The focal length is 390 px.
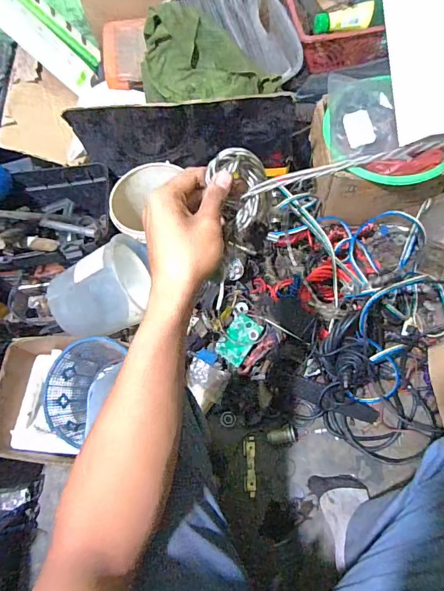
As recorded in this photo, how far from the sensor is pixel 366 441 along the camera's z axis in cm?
74.5

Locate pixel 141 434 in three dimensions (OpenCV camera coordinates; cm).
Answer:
(-7.1, 12.5, 33.6)

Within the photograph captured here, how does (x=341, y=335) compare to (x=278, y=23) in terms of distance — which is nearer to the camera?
(x=341, y=335)

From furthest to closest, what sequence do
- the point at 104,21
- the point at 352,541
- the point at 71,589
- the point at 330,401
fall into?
1. the point at 104,21
2. the point at 330,401
3. the point at 352,541
4. the point at 71,589

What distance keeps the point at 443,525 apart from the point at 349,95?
2.606ft

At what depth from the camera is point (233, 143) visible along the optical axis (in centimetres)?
79.8

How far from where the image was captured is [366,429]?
29.77 inches

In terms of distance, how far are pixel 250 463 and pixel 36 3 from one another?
1.003 m

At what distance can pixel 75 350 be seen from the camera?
28.85 inches

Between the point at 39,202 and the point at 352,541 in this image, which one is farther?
the point at 39,202

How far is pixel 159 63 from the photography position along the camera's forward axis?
794 millimetres

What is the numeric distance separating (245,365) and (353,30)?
0.686 m

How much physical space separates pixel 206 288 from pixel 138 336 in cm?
47.2

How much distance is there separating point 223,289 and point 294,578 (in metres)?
0.569

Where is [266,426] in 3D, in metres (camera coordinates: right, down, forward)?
(0.093, 0.277, 0.783)

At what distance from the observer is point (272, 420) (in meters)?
0.784

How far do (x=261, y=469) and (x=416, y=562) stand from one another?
426 millimetres

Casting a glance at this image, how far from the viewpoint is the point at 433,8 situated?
72.9cm

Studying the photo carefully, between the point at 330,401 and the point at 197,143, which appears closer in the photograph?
the point at 330,401

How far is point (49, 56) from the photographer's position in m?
0.901

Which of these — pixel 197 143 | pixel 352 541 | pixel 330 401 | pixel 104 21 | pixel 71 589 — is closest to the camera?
pixel 71 589

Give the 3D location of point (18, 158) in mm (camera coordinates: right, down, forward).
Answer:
(-439, -290, 903)

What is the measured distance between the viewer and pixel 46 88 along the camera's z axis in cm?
91.5
